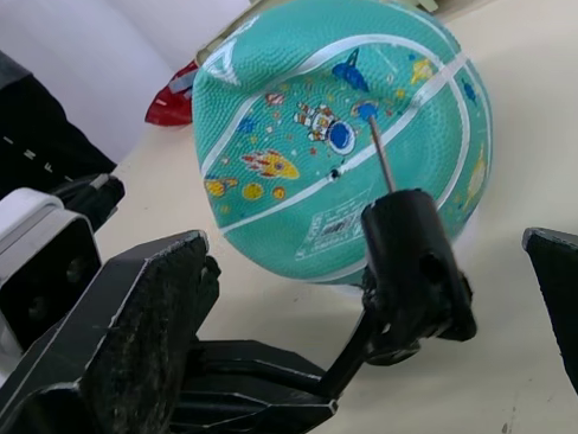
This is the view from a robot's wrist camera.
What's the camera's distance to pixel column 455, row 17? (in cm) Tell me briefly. About 45.3 centimetres from the camera.
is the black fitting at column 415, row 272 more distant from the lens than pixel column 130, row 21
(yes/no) no
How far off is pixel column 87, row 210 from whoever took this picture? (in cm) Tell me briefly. It's 19.5 centimetres away.
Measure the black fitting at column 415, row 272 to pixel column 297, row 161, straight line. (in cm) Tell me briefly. ~16.7 centimetres
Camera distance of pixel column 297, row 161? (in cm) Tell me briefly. Approximately 25.4 centimetres.
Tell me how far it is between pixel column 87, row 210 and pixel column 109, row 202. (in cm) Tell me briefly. Looks like 1.4 centimetres.
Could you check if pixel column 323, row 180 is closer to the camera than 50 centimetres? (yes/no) yes
